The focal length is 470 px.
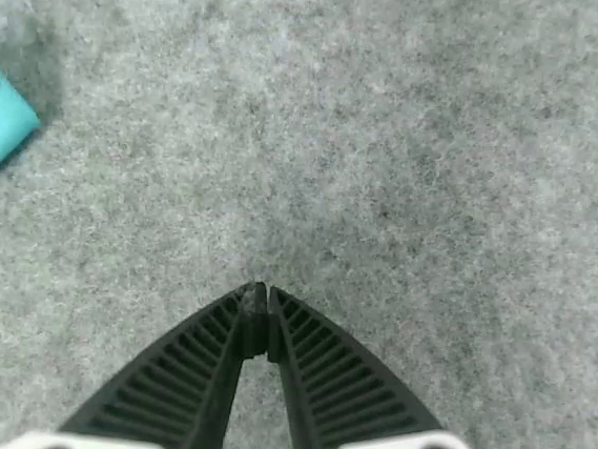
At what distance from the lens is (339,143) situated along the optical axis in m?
0.14

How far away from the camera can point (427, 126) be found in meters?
0.14

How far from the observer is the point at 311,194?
0.457 feet

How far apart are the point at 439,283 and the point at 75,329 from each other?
0.348 ft

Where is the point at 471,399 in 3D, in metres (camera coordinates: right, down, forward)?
(0.048, 0.049, 0.134)

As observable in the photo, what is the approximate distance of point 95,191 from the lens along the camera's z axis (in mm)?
141

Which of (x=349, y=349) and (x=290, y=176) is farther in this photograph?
(x=290, y=176)

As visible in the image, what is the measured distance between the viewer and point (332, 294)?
137mm

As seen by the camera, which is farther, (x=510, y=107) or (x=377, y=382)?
(x=510, y=107)

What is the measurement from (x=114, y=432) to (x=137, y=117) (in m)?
0.09

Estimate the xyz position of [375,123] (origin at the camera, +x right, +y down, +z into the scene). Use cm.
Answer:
(2.3, -3.0, 14.1)

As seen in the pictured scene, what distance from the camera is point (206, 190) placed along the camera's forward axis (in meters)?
0.14

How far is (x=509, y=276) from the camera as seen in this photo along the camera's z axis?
0.14 metres

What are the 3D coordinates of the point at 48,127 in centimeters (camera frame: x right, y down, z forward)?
(-7.5, -2.9, 14.3)

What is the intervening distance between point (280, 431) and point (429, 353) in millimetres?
47

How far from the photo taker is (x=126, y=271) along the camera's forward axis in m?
0.14

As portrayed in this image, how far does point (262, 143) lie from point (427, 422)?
0.09 metres

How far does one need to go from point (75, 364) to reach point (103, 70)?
0.287 ft

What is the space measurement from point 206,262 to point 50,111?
6.6 centimetres

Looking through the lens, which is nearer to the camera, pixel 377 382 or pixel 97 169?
pixel 377 382

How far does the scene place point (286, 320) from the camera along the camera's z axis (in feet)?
0.38
